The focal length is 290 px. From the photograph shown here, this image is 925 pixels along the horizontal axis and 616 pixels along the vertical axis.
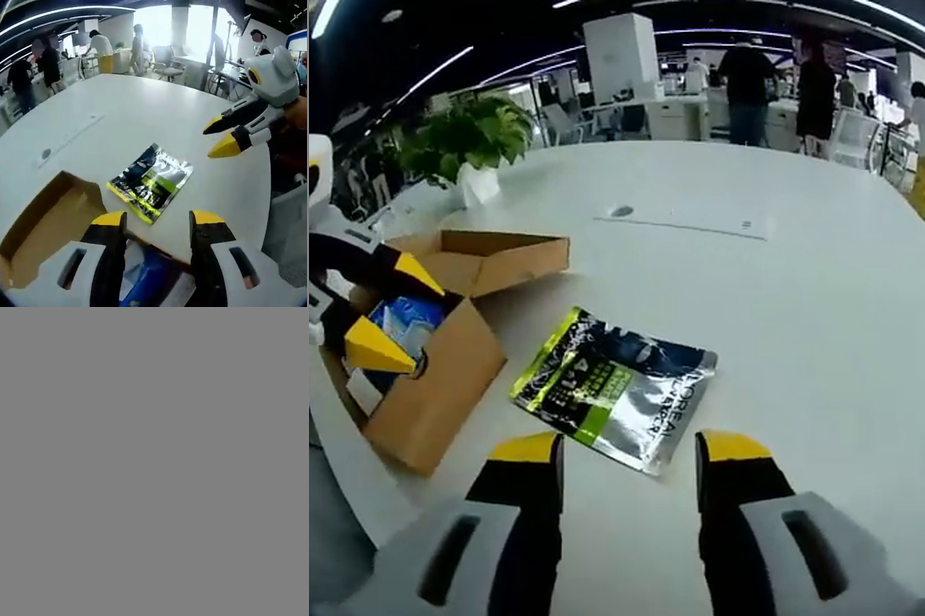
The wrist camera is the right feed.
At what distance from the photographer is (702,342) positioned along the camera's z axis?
26.9 centimetres

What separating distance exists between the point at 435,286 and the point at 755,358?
278 millimetres

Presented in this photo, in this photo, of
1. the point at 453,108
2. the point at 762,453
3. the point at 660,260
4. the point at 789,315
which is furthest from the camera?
the point at 453,108

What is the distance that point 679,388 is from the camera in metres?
0.24

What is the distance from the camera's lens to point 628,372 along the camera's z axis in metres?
0.26

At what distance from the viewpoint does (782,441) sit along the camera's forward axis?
185mm

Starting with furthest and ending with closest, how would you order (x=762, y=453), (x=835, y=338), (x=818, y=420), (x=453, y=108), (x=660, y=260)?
(x=453, y=108)
(x=660, y=260)
(x=835, y=338)
(x=818, y=420)
(x=762, y=453)

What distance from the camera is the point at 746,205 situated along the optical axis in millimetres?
463

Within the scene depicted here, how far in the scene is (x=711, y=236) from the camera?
0.40m

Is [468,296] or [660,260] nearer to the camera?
[468,296]

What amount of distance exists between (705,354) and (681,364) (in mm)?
23

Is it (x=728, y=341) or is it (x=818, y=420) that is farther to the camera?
(x=728, y=341)

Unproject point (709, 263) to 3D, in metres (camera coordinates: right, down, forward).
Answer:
(0.117, -0.058, 0.356)

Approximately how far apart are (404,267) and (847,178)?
3.043ft

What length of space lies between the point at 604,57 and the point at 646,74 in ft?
2.86

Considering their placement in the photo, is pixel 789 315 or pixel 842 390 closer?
pixel 842 390

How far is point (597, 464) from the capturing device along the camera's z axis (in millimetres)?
202

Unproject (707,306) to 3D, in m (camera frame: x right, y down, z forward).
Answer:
(0.097, -0.001, 0.302)

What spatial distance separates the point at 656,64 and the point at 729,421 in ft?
20.59

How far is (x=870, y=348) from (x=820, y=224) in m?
0.27

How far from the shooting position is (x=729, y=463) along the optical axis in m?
0.07

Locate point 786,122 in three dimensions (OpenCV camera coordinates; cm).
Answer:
(152.6, -170.4, 192.0)

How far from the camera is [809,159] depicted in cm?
67.3
